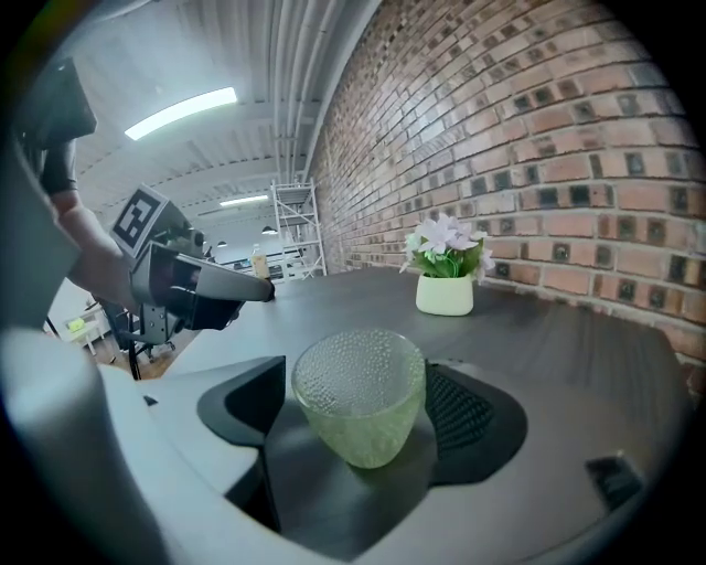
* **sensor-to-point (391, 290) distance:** 52.3 centimetres
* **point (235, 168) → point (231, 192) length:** 118.5 centimetres
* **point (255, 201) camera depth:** 347.6 centimetres
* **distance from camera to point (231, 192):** 337.5 centimetres
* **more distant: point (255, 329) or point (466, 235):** point (255, 329)
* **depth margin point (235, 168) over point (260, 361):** 242.7 centimetres
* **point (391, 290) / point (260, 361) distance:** 48.0 centimetres
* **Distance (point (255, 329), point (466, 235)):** 50.9 centimetres
